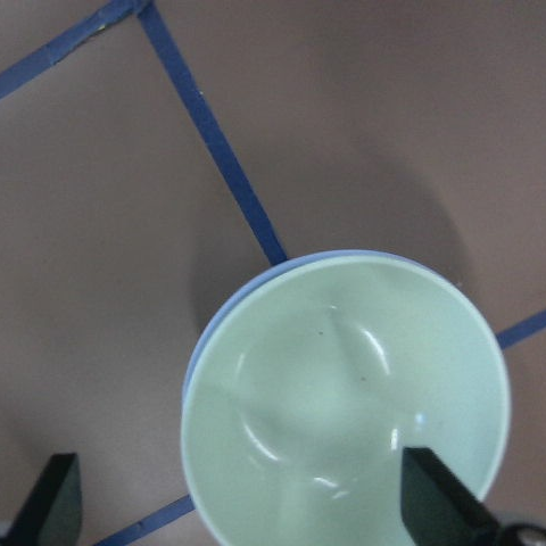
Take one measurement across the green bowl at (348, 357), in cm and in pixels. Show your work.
Actual size ~ 13.6 cm
Opposite edges: (184, 398), (509, 398)
Size in the image = 509 - 184 = 325 px
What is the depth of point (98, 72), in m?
0.251
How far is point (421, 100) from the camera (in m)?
0.252
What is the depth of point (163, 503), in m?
0.299
